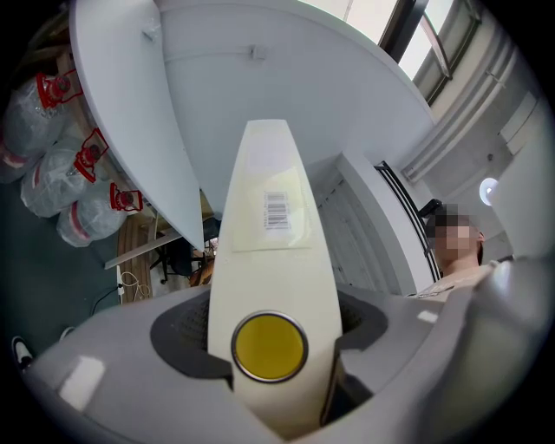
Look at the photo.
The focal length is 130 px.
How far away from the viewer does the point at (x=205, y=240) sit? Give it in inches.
Its depth is about 71.9 in.
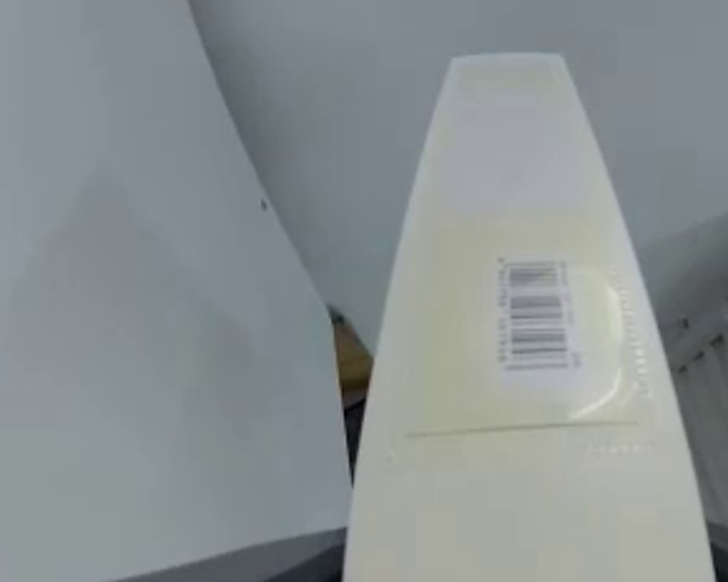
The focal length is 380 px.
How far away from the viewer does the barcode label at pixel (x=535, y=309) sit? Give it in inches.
Its depth is about 3.8 in.
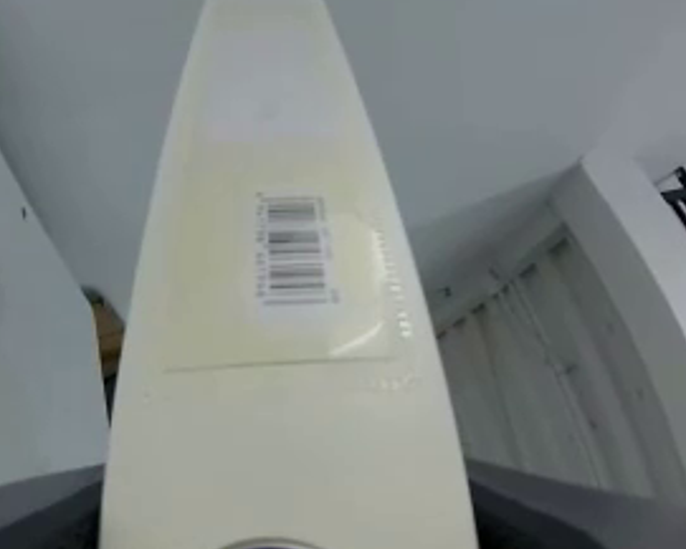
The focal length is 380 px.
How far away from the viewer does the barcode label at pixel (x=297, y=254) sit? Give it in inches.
Its depth is about 4.1 in.
